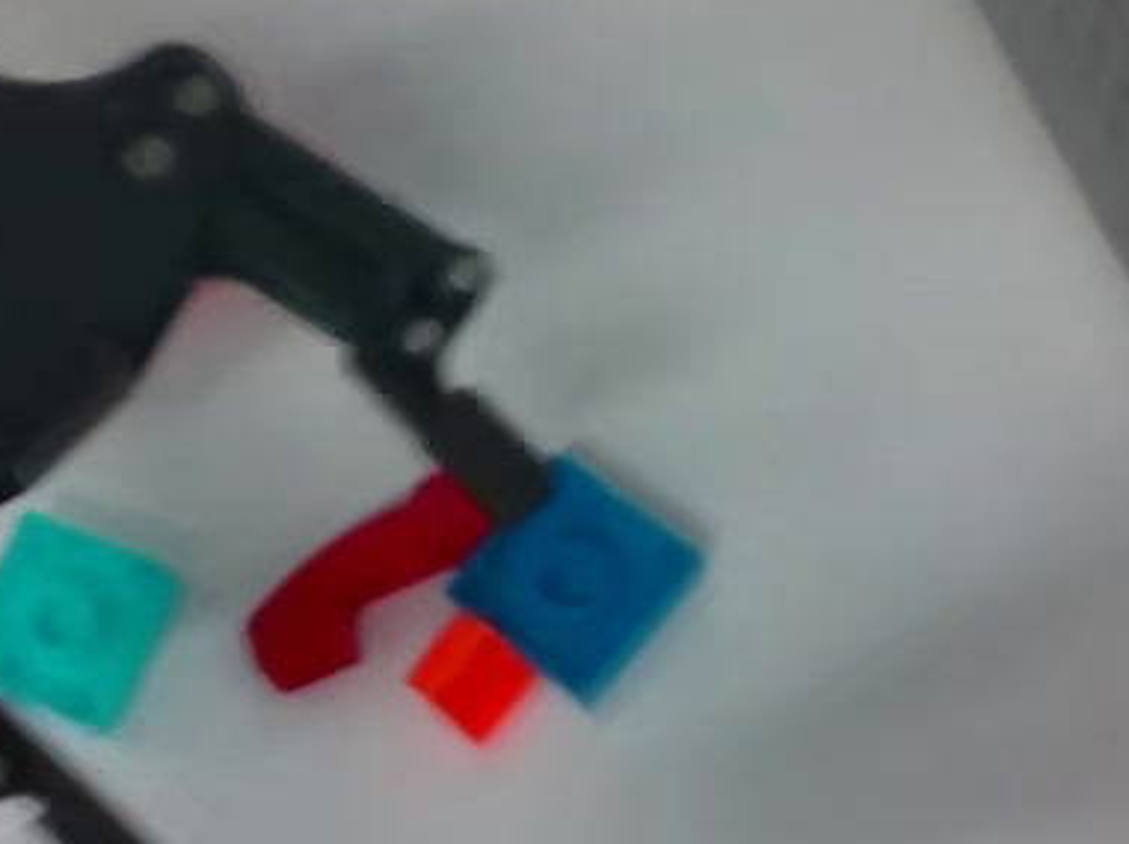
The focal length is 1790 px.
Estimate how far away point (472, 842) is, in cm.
30.1
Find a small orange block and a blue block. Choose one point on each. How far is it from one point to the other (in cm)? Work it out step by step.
Small orange block: at (472, 670), depth: about 29.9 cm
Blue block: at (579, 581), depth: about 30.3 cm
Offset across the image: about 2.3 cm
Depth offset = 30.3 - 29.9 = 0.4 cm
Straight-line distance = sqrt(offset across the image^2 + depth offset^2) = sqrt(2.3^2 + 0.4^2) = 2.3 cm
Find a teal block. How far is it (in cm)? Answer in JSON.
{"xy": [69, 617], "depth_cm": 31.9}
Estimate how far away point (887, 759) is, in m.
0.291
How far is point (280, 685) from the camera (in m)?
0.311
